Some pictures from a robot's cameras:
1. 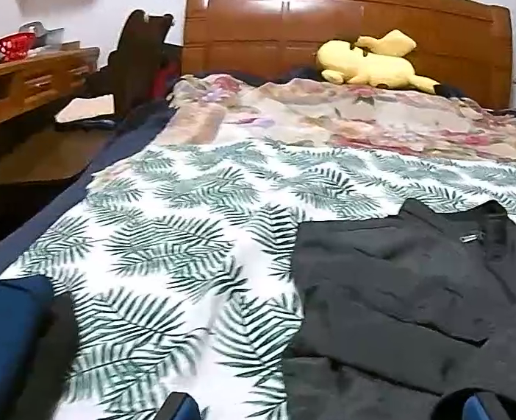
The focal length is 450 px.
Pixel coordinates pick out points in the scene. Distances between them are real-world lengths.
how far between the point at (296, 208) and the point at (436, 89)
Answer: 1.177 m
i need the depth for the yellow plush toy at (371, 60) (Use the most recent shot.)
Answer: 1.586 m
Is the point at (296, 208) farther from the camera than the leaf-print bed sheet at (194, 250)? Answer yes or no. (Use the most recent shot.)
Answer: Yes
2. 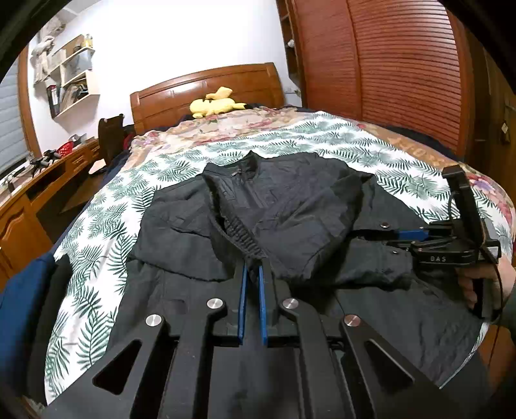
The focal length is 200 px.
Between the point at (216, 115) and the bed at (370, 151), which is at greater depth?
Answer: The point at (216, 115)
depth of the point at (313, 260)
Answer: 0.176 m
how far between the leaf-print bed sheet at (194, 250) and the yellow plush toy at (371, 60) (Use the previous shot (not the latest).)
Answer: 1.309 m
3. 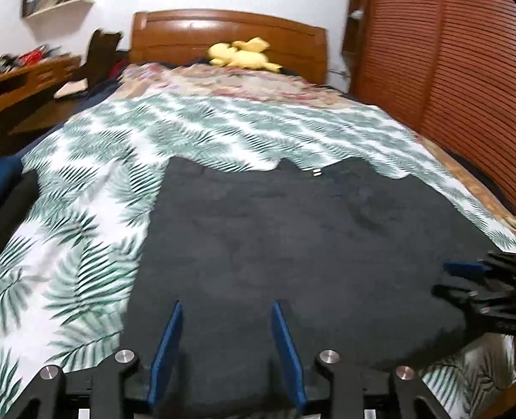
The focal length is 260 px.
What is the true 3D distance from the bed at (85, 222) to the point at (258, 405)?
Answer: 0.258 m
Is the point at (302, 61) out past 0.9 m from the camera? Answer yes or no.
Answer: Yes
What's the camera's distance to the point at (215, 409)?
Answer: 0.110 m
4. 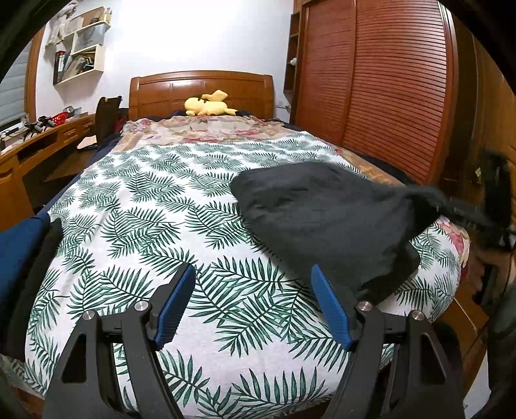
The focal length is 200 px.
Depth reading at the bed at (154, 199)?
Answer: 0.461 m
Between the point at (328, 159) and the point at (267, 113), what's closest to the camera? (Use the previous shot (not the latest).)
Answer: The point at (328, 159)
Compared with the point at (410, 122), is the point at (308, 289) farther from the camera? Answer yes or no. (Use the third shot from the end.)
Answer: No
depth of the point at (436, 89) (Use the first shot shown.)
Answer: 1.533 m
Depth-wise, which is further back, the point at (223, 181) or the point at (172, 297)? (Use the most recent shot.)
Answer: The point at (223, 181)
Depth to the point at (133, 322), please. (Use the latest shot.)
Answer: 0.061 m
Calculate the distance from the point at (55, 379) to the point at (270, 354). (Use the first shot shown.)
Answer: 0.176 m
